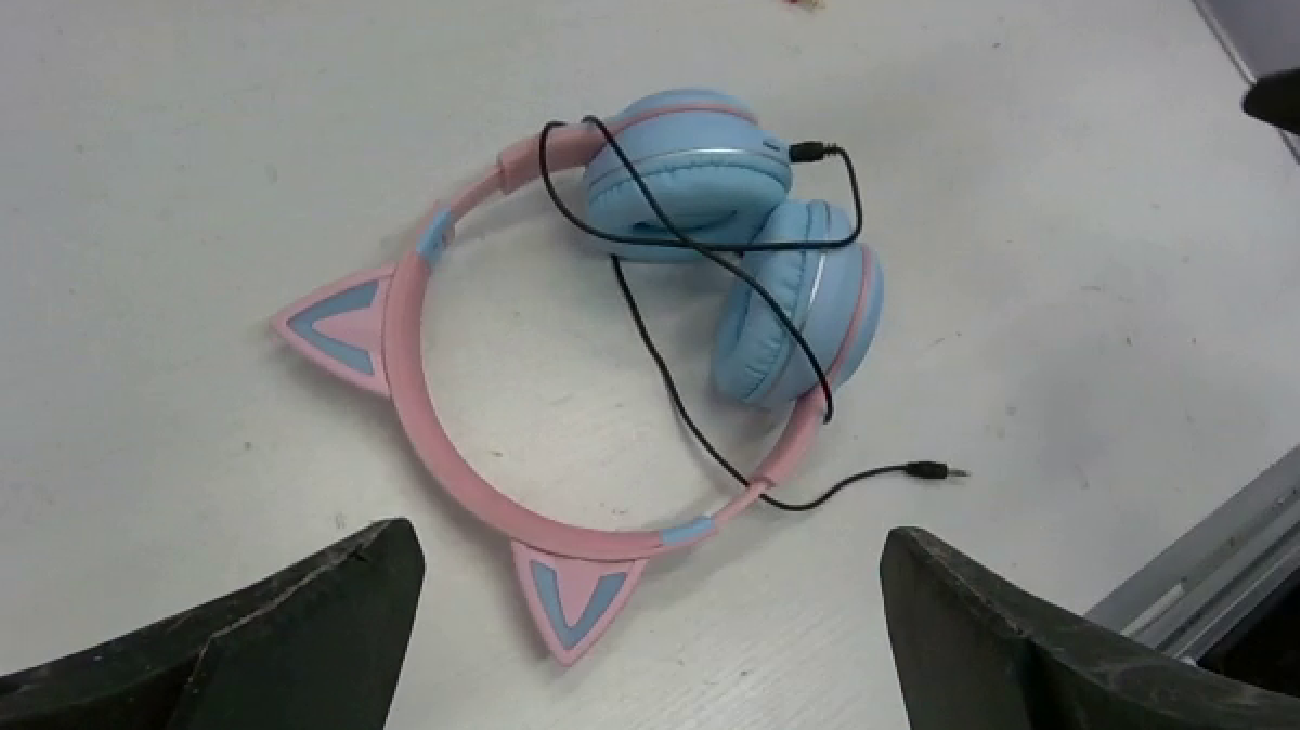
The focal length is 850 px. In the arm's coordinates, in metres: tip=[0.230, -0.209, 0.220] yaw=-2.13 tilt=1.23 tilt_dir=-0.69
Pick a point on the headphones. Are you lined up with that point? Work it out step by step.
Headphones: at (438, 447)
Spot straight below the gripper: (494, 647)
Error right in the image ≈ -0.029 m
Error up in the image ≈ 0.074 m
Image right, in the arm's axes = (cos(yaw), sin(yaw)) = (cos(-2.13), sin(-2.13)) = (-0.531, -0.848)
Image up, in the arm's axes = (-sin(yaw), cos(yaw)) = (0.848, -0.531)
Move = error right × image right + error up × image up = -0.029 × (-0.531, -0.848) + 0.074 × (0.848, -0.531) = (0.078, -0.015) m
Target = tip + move = (0.230, -0.209) + (0.078, -0.015) = (0.308, -0.224) m
Distance to move = √(0.078² + (-0.015)²) = 0.079 m
Lined up (within 0.02 m)? 0.079 ≥ 0.02, so no
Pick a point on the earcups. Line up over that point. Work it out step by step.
Earcups: at (737, 226)
Spot straight below the gripper: (494, 647)
Error right in the image ≈ 0.082 m
Error up in the image ≈ 0.170 m
Image right, in the arm's axes = (cos(yaw), sin(yaw)) = (cos(-2.13), sin(-2.13)) = (-0.531, -0.848)
Image up, in the arm's axes = (-sin(yaw), cos(yaw)) = (0.848, -0.531)
Move = error right × image right + error up × image up = 0.082 × (-0.531, -0.848) + 0.170 × (0.848, -0.531) = (0.101, -0.160) m
Target = tip + move = (0.230, -0.209) + (0.101, -0.160) = (0.331, -0.369) m
Distance to move = √(0.101² + (-0.160)²) = 0.189 m
Lined up already (within 0.02 m)? 0.189 ≥ 0.02, so no
